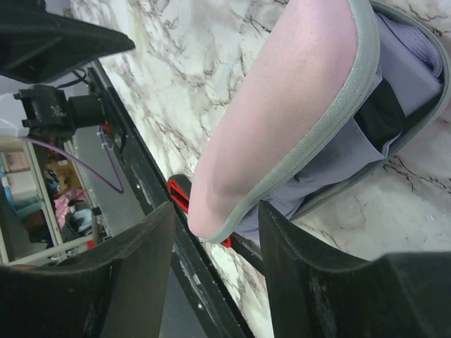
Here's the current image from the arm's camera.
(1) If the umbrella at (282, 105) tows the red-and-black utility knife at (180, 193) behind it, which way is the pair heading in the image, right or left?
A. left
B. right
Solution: B
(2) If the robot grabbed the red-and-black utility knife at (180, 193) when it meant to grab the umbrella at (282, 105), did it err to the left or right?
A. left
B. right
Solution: A
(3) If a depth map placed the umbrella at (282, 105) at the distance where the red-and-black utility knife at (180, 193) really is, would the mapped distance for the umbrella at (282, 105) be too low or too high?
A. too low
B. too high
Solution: B
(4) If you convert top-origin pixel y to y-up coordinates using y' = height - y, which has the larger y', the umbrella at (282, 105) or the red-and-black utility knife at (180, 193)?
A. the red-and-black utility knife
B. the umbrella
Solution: B
